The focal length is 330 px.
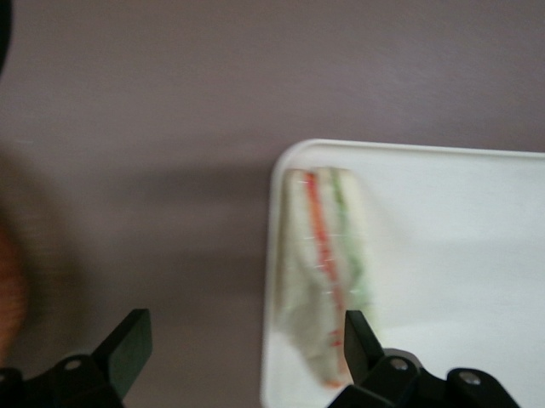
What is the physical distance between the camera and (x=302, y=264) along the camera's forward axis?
270 mm

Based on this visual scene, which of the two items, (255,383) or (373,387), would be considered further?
(255,383)

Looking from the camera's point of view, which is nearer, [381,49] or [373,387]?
[373,387]

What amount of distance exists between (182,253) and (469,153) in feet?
0.81

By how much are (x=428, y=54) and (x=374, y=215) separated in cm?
12.4

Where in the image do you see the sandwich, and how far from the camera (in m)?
(325,280), 0.264 m

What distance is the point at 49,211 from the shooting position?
29.7cm

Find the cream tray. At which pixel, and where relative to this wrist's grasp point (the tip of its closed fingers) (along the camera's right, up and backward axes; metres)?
[460, 255], offset (0.161, 0.015, -0.101)

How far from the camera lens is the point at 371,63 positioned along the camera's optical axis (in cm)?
24.1

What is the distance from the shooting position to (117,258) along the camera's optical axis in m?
0.30

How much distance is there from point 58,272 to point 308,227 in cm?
24.0

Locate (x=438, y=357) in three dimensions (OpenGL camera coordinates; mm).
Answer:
(143, -130, -286)

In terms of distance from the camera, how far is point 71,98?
0.894ft

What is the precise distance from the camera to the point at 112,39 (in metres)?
0.26

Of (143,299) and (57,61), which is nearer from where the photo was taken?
(57,61)

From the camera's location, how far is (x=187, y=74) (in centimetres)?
25.8

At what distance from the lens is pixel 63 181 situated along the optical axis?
29.0 cm

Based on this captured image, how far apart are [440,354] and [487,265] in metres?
0.09

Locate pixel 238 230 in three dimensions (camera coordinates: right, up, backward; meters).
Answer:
(-0.031, -0.019, -0.283)
